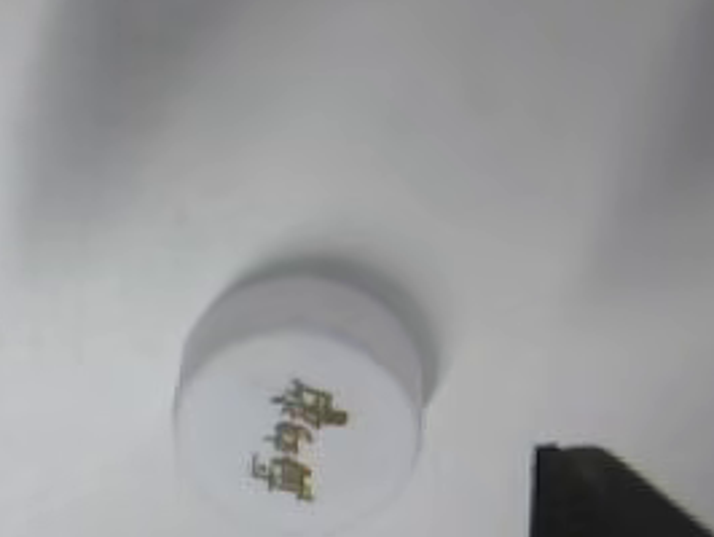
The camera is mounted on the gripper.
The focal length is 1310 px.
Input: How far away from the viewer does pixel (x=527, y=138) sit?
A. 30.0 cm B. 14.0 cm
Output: B.
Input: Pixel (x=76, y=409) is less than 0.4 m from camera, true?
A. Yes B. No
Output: A.
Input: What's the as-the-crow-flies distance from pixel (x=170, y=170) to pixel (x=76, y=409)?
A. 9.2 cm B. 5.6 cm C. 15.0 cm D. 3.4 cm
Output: D.
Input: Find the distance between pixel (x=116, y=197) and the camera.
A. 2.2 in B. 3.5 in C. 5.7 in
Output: C.
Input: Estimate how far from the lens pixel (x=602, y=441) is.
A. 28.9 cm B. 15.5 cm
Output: B.
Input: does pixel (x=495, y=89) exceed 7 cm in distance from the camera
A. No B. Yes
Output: B.
